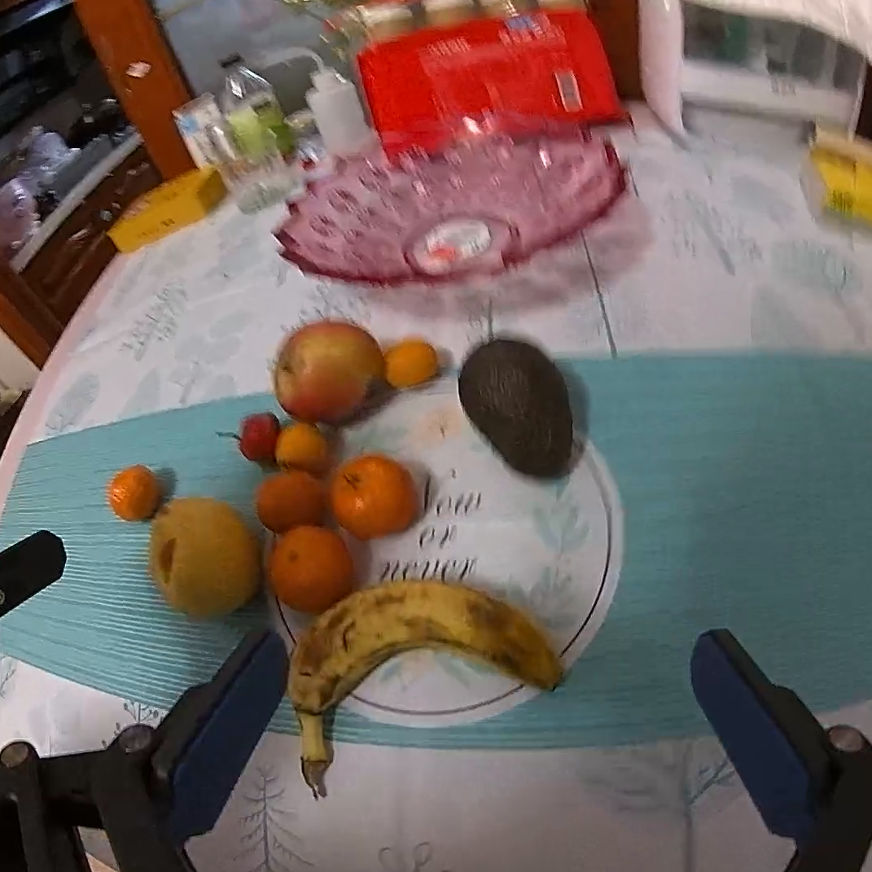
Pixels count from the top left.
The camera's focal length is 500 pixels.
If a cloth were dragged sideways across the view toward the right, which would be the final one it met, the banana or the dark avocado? The dark avocado
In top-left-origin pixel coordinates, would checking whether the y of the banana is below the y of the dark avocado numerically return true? No
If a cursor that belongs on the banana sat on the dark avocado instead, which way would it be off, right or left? Right
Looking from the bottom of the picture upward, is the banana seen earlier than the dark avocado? Yes
